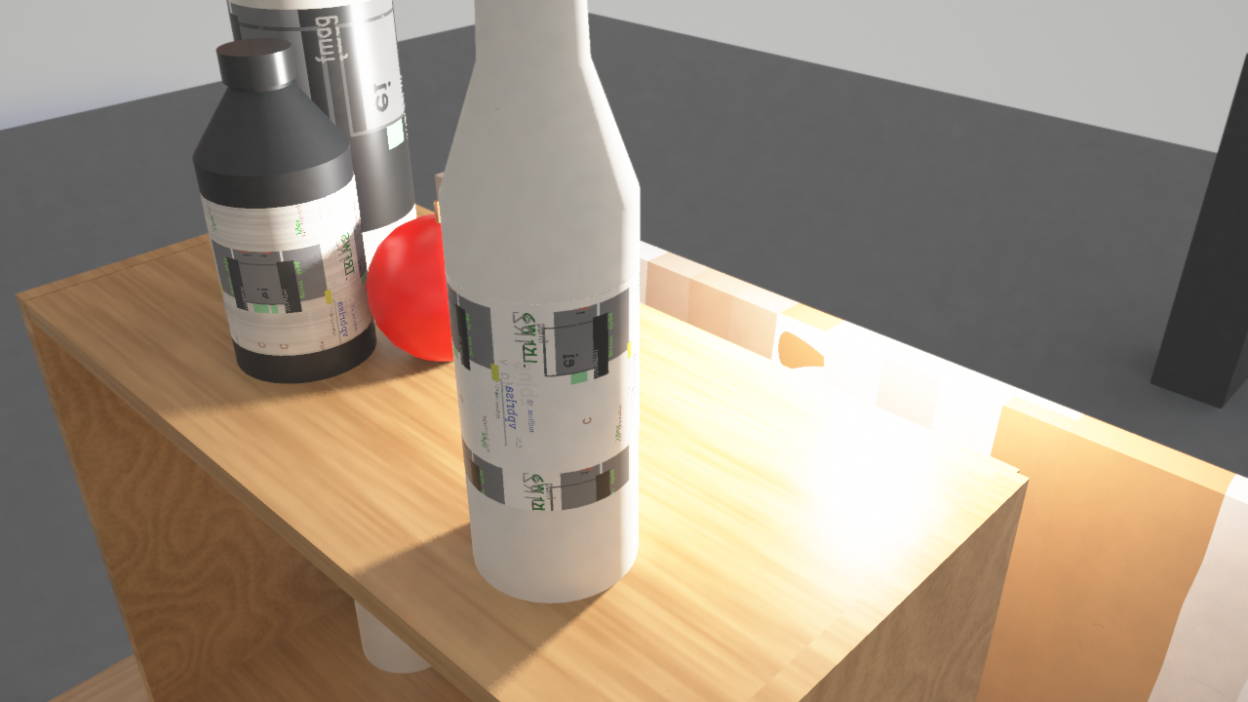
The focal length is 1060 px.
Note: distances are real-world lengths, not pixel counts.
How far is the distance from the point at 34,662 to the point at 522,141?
6.526 feet

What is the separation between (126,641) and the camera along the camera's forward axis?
1.92 meters

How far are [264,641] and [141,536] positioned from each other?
0.474 ft

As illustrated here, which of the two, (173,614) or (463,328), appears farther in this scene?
(173,614)

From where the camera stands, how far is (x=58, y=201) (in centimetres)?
373.7

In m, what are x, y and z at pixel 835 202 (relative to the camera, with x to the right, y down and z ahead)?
(0.740, -0.522, 3.707)

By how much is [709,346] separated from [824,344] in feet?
0.42

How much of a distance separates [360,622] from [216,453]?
0.33 metres

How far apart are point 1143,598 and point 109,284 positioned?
0.56 meters

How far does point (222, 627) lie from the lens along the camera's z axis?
72.4cm

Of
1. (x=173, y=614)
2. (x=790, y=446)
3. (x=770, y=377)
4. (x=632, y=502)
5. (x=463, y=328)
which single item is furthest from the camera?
(x=173, y=614)

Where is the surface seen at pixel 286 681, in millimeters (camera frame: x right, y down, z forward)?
(-234, 229, 733)

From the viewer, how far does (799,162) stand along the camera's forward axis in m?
4.05

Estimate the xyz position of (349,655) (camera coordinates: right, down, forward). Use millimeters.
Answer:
(-196, 217, 753)

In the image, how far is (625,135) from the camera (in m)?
4.33

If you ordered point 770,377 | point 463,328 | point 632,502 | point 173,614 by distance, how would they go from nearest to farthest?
1. point 463,328
2. point 632,502
3. point 770,377
4. point 173,614

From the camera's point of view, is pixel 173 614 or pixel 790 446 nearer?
pixel 790 446

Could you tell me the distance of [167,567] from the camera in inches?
26.56

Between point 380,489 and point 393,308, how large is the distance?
0.291ft

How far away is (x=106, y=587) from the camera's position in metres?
2.04

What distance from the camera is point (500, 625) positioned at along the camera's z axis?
13.83 inches

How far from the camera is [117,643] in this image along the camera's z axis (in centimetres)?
191.8

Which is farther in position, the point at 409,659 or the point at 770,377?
the point at 409,659
